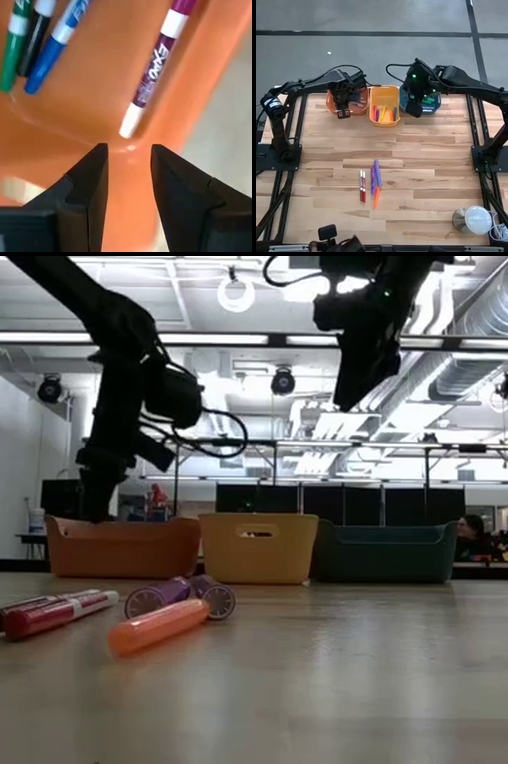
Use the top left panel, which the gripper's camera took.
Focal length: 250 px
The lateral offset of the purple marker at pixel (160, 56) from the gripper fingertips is 1.9 cm to the right.
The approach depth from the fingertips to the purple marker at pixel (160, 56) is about 5.6 cm.
